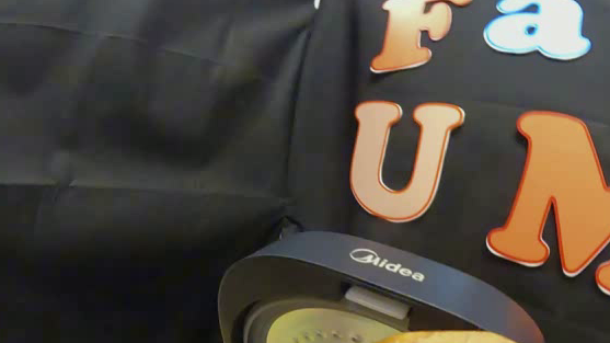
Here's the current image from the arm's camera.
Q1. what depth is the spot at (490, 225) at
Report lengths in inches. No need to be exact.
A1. 22 inches.

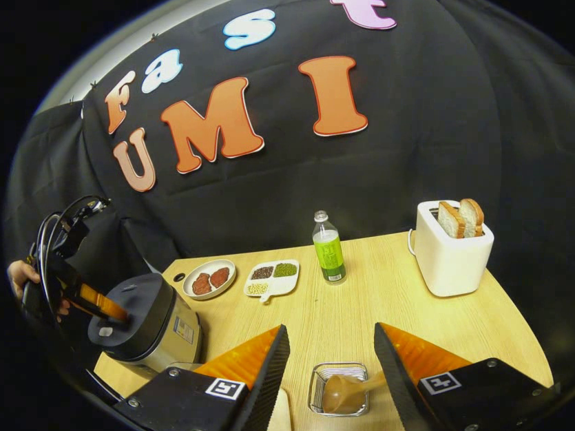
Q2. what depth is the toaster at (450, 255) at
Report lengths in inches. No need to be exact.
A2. 11 inches.

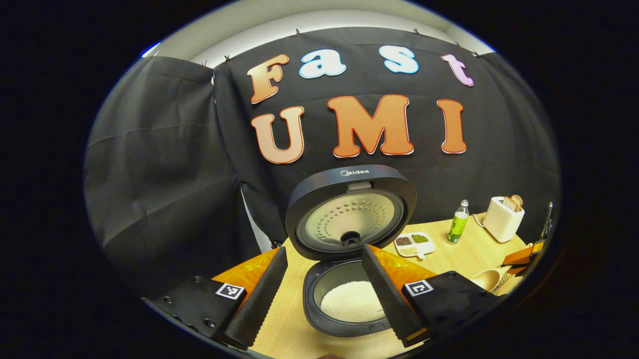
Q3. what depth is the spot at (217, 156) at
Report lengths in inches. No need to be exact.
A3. 32 inches.

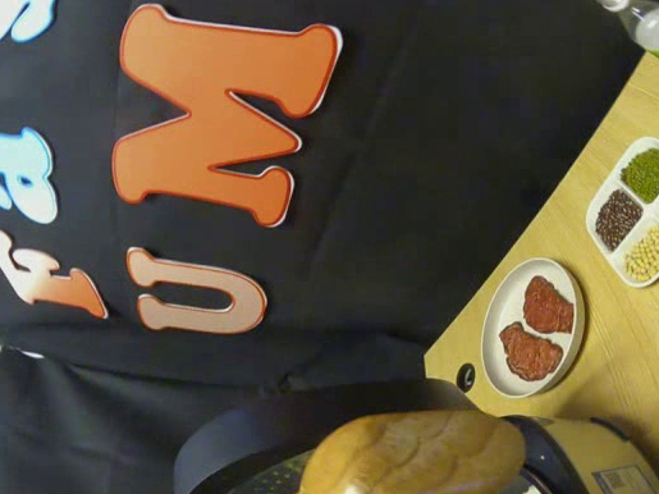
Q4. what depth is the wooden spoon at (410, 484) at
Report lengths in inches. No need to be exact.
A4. 3 inches.

